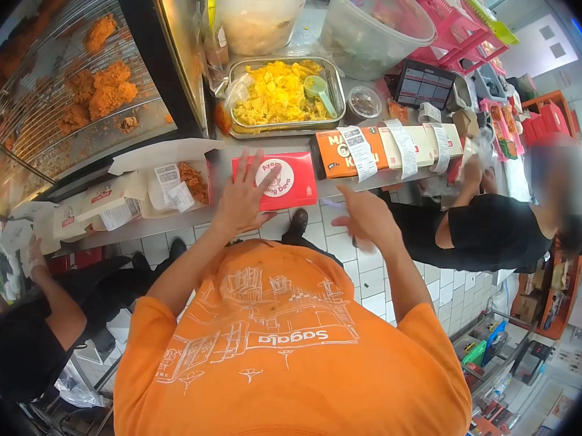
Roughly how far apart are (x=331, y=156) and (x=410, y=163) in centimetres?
22.8

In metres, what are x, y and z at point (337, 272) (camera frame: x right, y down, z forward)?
(0.103, 0.119, 0.475)

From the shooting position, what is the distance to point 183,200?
449mm

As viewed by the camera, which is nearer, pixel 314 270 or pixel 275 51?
pixel 314 270

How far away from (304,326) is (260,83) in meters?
0.539

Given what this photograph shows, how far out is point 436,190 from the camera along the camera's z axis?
101.4cm

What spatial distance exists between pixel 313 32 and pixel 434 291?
201.1 centimetres

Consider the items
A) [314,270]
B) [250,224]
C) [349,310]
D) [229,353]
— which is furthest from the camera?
[250,224]

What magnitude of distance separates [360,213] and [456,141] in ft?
1.748

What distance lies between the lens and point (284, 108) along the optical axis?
50.1cm

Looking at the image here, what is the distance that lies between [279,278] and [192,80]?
0.422 m

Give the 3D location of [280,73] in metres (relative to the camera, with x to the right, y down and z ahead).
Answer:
(-0.028, -0.374, 0.495)

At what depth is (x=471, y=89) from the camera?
1.875 ft

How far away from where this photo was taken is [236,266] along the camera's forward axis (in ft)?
1.447

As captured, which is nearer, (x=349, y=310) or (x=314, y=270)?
(x=349, y=310)

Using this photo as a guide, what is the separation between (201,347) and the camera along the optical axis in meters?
0.234

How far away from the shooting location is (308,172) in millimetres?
482

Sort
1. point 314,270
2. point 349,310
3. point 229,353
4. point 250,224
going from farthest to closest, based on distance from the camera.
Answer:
point 250,224 > point 314,270 > point 349,310 > point 229,353

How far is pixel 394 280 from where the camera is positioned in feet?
1.133

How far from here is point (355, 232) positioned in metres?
0.369

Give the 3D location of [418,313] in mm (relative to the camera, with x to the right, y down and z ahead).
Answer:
(214, 161, 307)

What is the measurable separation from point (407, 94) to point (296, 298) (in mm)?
660

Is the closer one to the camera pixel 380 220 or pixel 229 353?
pixel 229 353
